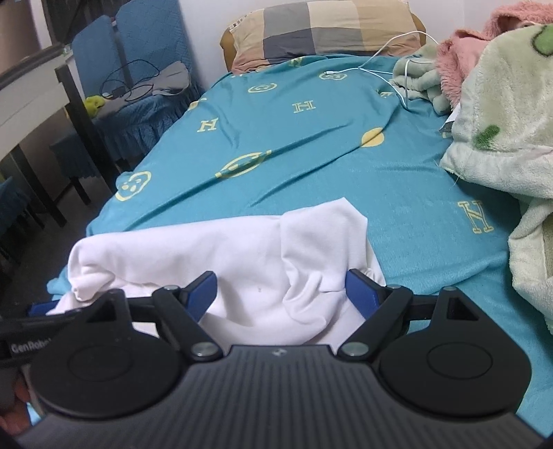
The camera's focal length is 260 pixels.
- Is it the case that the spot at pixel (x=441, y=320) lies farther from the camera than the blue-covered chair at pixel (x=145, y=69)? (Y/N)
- N
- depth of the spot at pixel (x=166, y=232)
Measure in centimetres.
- Around 16.8 centimetres.
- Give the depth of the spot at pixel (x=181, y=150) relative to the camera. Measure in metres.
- Roughly 0.421 metres from the viewpoint.
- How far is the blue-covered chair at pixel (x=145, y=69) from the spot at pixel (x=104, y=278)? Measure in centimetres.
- That's roughly 124.0 centimetres.
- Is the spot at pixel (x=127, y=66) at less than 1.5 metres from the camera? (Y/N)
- Y
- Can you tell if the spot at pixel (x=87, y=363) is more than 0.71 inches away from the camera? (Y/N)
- Y
